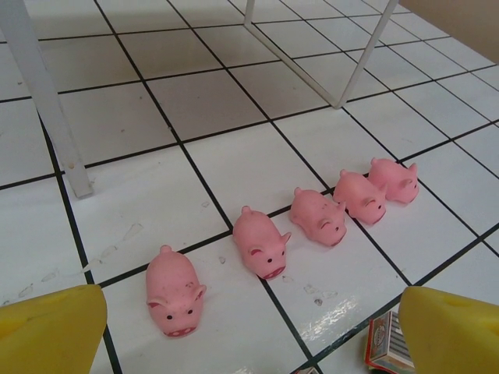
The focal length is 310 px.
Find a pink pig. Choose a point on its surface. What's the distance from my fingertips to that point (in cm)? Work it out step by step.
Where the fingertips would meet: pixel (252, 301), depth ≈ 9.4 cm
Pink pig: pixel (175, 292), depth ≈ 17.1 cm
Ahead = object depth − fingertip depth = 17.1 − 9.4 = 7.7 cm
Right of the fingertips ≈ -4.2 cm
Down from the fingertips ≈ 2.4 cm
Distance = √(ahead² + right² + down²) = √(7.7² + (-4.2)² + 2.4²) = 9.1 cm
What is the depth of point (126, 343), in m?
0.174
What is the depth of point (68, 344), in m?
0.077
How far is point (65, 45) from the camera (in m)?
0.340
